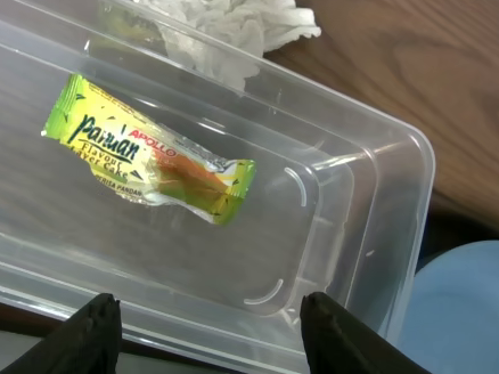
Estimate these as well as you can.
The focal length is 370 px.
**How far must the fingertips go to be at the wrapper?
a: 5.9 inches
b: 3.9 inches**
a

